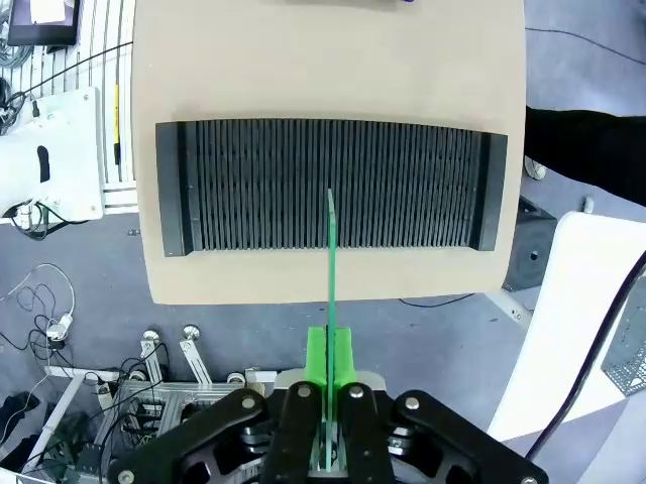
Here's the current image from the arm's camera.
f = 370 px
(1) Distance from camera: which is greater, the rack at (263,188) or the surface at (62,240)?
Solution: the surface at (62,240)
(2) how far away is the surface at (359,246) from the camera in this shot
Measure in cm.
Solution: ~51.7 cm
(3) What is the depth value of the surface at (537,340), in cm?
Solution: ~66.9 cm
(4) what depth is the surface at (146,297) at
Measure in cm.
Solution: ~146.2 cm
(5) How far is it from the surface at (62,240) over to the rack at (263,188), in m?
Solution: ~1.386 m
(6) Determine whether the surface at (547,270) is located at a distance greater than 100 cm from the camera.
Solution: no
